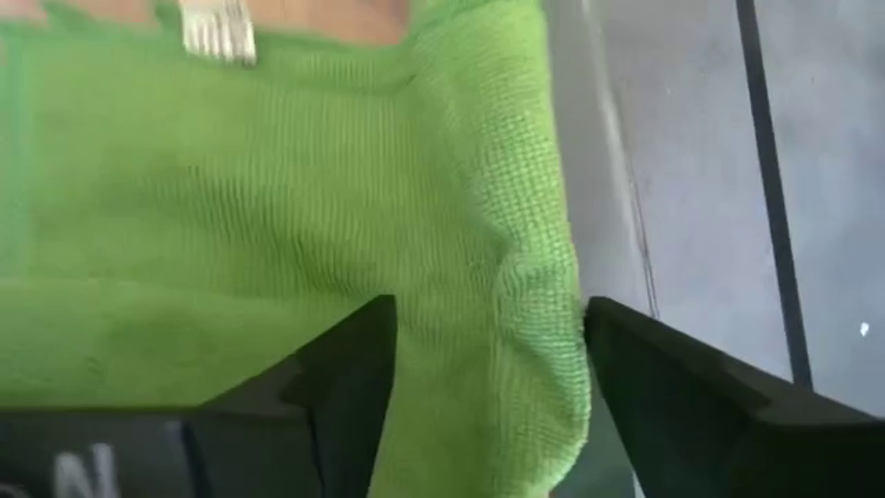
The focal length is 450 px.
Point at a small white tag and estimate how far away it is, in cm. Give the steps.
Position in the image: (219, 33)
Opposite edges: (183, 32), (253, 32)
Span in pixels = 253 - 183 = 70 px
Physical span: about 2.3 cm
Depth = focal length * physical span / span in pixels = 450 * 2.3 / 70 = 14.8 cm
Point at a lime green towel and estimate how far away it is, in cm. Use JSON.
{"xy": [231, 198], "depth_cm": 13.9}
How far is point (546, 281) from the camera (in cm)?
10.9
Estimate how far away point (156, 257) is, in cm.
14.0
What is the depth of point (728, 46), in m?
0.24
